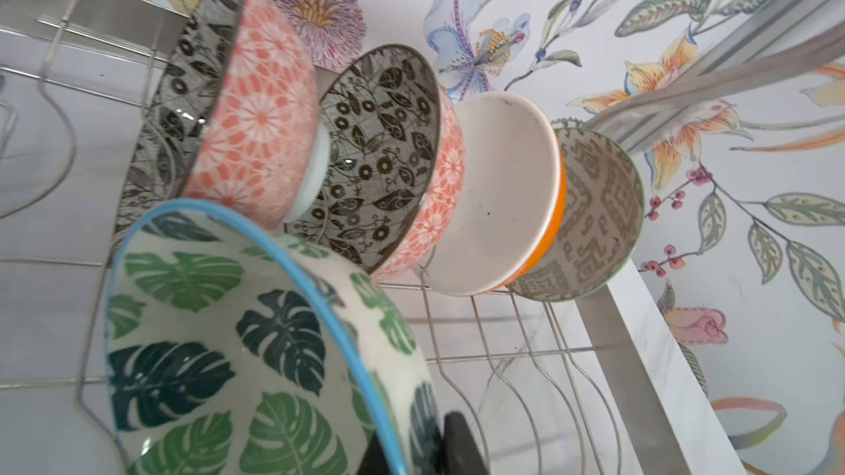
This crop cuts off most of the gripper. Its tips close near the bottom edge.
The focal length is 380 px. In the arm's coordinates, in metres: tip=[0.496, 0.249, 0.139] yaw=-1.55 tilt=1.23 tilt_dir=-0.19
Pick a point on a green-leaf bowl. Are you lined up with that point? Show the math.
Green-leaf bowl: at (241, 364)
Going straight down, the gripper lands at: (353, 467)
Error right in the image: about -0.040 m
Error up in the image: about 0.028 m
Image right, in the arm's axes = (cos(yaw), sin(yaw)) = (cos(-1.55), sin(-1.55)) = (0.021, -1.000)
Image up, in the arm's axes = (-sin(yaw), cos(yaw)) = (1.000, 0.021)
Move = error right * image right + error up * image up = -0.040 * (0.021, -1.000) + 0.028 * (1.000, 0.021) = (0.027, 0.041) m
Goal = tip + move = (0.496, 0.249) + (0.027, 0.041) = (0.523, 0.290) m
Length of the move = sqrt(0.027^2 + 0.041^2) = 0.049 m
Lined up (within 0.02 m)? 0.049 >= 0.02, so no
